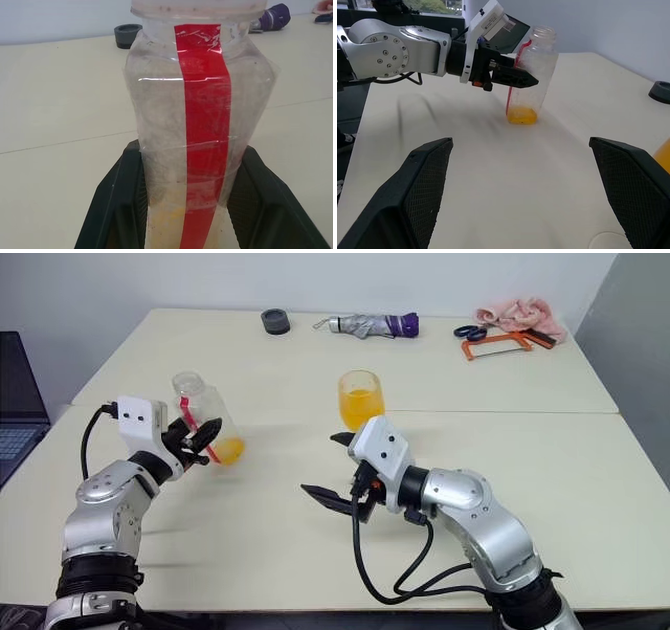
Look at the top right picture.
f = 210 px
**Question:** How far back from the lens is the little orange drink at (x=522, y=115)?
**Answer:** 36.9 cm.

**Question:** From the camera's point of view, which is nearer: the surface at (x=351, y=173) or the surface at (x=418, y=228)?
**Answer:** The surface at (x=418, y=228).

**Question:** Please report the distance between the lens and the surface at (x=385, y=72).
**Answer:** 27.0 cm.

